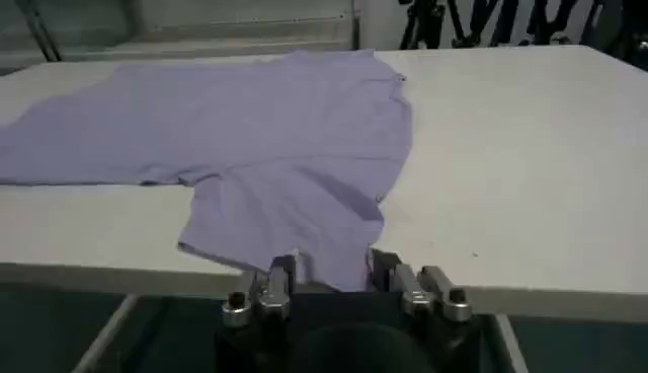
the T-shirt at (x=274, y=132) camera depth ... 40.4 centimeters
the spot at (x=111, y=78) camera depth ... 60.2 centimeters
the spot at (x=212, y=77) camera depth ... 58.1 centimeters
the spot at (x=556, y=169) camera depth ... 31.8 centimeters
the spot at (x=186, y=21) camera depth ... 136.6 centimeters
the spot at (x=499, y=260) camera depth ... 23.2 centimeters
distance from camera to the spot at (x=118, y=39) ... 124.8 centimeters
